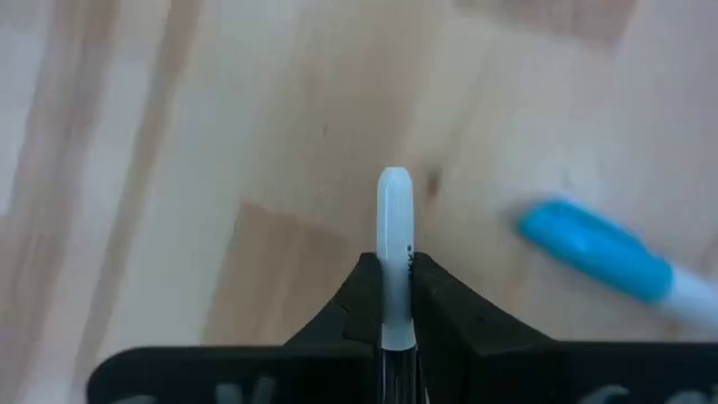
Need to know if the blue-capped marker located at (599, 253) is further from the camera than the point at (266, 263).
No
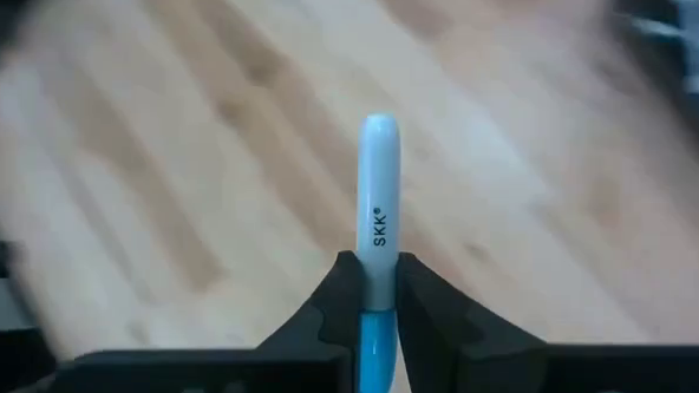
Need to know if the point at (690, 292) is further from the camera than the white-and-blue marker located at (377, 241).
Yes
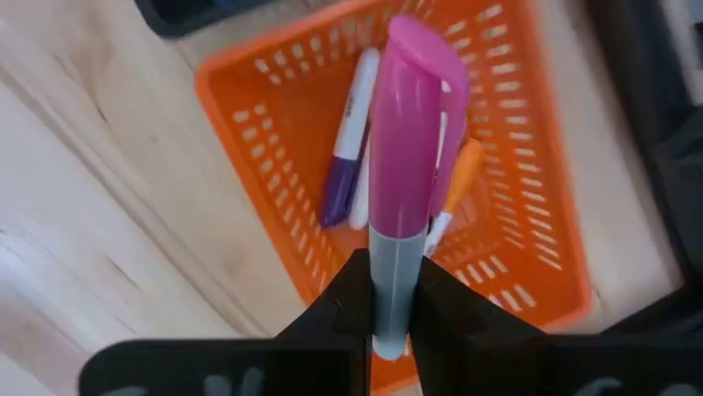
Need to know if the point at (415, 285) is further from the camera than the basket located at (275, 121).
No
